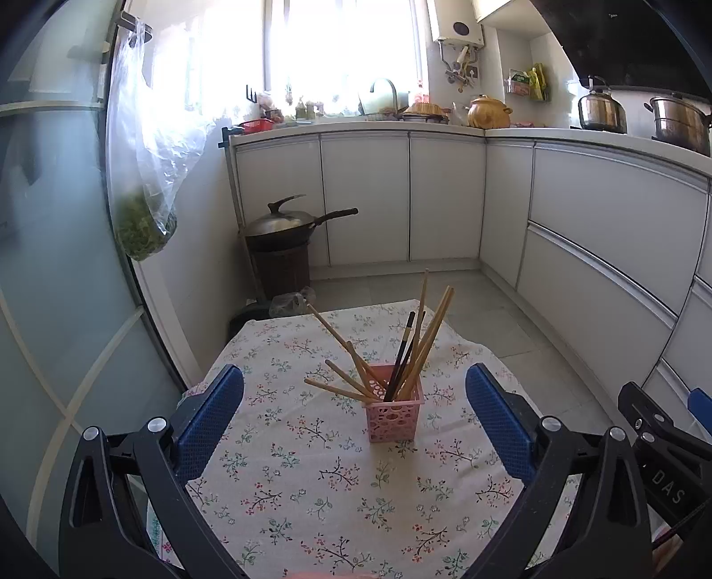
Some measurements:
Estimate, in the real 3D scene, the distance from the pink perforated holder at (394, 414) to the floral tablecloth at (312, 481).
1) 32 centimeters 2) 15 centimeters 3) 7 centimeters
2

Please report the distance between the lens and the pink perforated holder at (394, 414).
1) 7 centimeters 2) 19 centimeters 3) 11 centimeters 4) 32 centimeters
4

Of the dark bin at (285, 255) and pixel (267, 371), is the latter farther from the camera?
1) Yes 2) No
2

